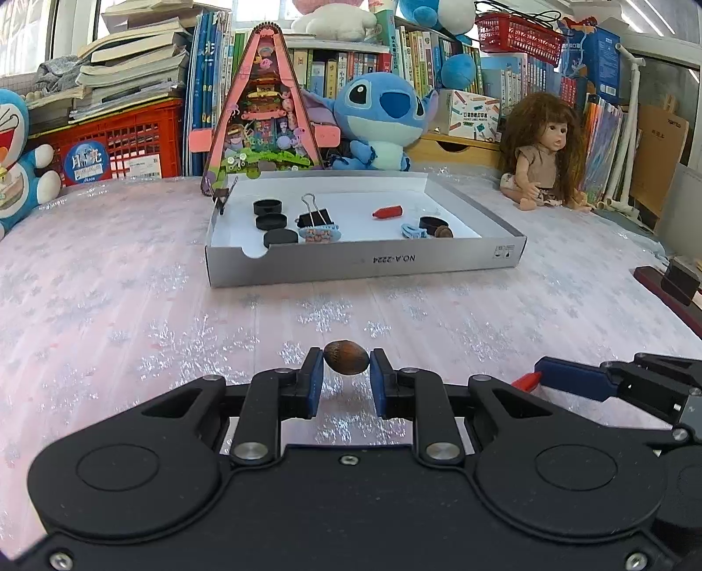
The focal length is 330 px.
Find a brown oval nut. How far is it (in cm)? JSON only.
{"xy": [346, 357], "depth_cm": 15.4}
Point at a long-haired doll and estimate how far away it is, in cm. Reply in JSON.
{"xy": [542, 150], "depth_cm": 52.0}
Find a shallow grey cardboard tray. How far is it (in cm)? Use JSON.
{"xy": [364, 261], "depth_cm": 26.0}
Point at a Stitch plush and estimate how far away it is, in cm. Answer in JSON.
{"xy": [378, 118], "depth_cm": 42.8}
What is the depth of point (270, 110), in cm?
40.8
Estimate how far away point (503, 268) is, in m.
0.31
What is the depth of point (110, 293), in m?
0.22
